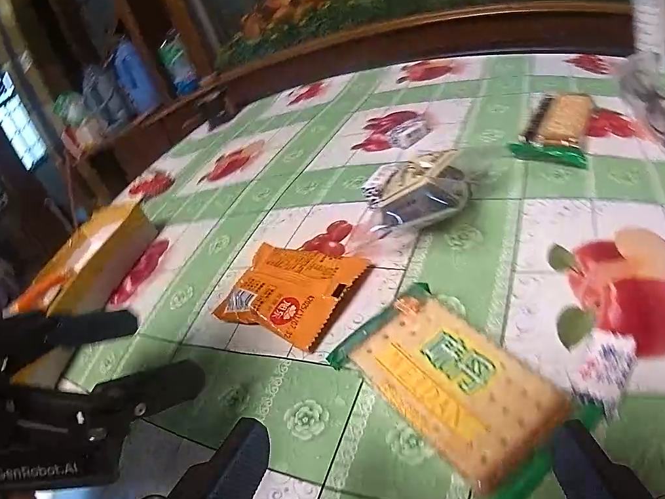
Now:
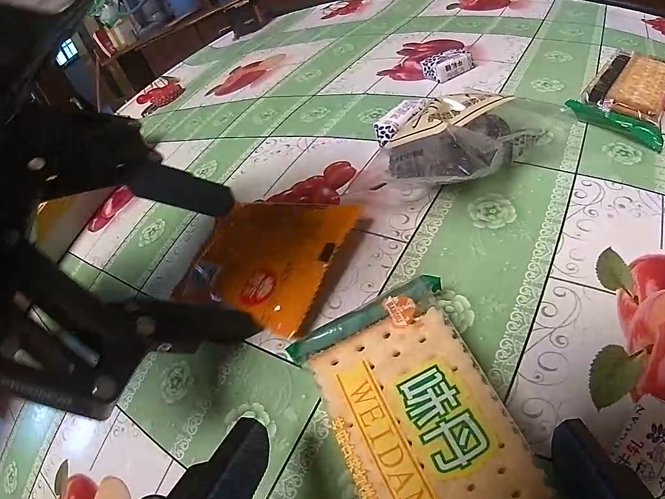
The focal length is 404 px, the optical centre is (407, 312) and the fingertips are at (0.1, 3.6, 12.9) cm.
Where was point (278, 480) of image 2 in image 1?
[337, 451]
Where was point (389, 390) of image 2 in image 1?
[415, 355]
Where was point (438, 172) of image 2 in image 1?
[425, 214]
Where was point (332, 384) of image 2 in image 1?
[372, 364]
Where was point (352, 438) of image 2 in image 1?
[397, 392]
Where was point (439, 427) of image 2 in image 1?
[458, 367]
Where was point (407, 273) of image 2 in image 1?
[408, 287]
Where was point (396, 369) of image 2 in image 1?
[416, 341]
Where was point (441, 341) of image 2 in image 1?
[442, 317]
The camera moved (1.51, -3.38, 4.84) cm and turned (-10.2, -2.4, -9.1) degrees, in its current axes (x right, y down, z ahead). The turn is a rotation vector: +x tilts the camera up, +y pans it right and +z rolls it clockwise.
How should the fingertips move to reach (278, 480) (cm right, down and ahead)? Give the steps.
In image 1: (337, 451)
Lens distortion: too large to triangulate
Depth: about 12.7 cm
Right of the camera: about -4.5 cm
Down from the camera: about 5.9 cm
From the fingertips = (right, down, depth) - fingertips = (-4.5, 5.9, 12.7) - (0.1, 3.6, 12.9) = (-4.6, 2.3, -0.2) cm
Between the fingers? no
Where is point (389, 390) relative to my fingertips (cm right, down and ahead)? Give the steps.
In image 1: (415, 355)
Lens distortion: small
Corrected for the turn = (415, 355) rotated by (10.2, 2.4, 9.1) degrees = (431, 285)
Shift in y = 285 - 390 = -105 px
Pixels from centre = 285 - 312 = -27 px
Depth = (focal length * move down - pixels from centre * move ahead) / shift = (404 * (-3.38) - (-27) * 4.84) / (-105) = (-1365.52 - (-130.68)) / (-105) = -1234.84 / (-105) = 11.8 cm
Right of the camera = (x - centre x) * depth / focal length = (389 - 407) * 11.8 / 404 = -0.5 cm
Down from the camera = (y - centre y) * depth / focal length = (390 - 312) * 11.8 / 404 = 2.3 cm
From the fingertips = (right, down, depth) - fingertips = (-0.5, 2.3, 11.8) - (0.1, 3.6, 12.9) = (-0.6, -1.3, -1.1) cm
Between the fingers? maybe
